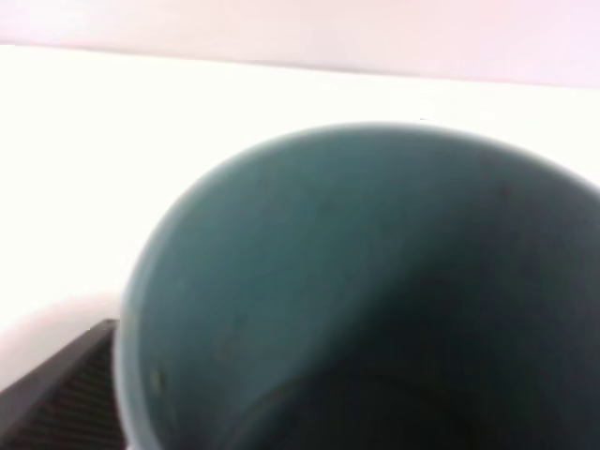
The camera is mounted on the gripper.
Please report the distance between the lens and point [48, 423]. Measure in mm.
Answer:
87 millimeters.
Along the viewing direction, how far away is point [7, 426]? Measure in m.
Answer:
0.081 meters.
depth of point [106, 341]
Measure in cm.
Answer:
10.9 centimeters.
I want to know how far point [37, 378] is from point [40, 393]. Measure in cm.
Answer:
0.6 centimeters.
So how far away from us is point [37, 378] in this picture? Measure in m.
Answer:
0.095 meters.
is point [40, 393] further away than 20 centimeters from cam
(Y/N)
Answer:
N.
